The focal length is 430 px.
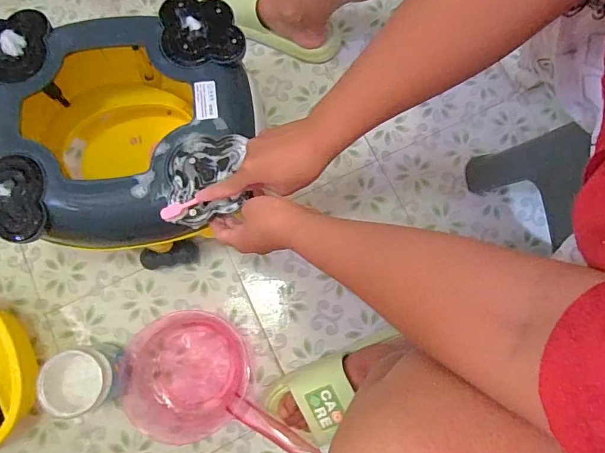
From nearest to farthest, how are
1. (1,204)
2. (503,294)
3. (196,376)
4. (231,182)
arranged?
(503,294) → (231,182) → (1,204) → (196,376)

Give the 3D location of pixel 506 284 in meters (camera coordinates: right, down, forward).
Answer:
(0.111, 0.032, 0.236)

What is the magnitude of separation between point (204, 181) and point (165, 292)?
27.8 centimetres

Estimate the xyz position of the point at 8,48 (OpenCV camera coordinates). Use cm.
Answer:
(-36.8, -22.4, 53.1)

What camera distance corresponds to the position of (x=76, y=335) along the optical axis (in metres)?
0.69

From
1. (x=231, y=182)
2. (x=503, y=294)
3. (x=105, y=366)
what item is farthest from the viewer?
(x=105, y=366)

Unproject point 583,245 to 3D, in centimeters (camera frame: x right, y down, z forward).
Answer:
(16.8, 1.1, 25.8)

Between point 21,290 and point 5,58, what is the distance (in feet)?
1.22

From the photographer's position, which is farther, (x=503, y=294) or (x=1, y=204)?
(x=1, y=204)

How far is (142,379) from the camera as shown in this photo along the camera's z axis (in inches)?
26.46

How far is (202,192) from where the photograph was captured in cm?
46.6

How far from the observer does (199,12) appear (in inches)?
21.25

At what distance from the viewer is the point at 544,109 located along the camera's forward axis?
784mm

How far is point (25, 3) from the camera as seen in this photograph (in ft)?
2.72

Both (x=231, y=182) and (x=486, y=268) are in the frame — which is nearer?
(x=486, y=268)

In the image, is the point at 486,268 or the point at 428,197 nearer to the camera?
the point at 486,268

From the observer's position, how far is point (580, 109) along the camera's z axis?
1.439 ft

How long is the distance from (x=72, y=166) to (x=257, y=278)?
1.232ft

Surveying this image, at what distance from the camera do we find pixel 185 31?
21.16 inches

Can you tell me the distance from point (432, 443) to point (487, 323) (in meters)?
0.07

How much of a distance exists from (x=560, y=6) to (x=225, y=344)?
0.60m

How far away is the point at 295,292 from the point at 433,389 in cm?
47.0

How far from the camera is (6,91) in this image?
52.5 cm
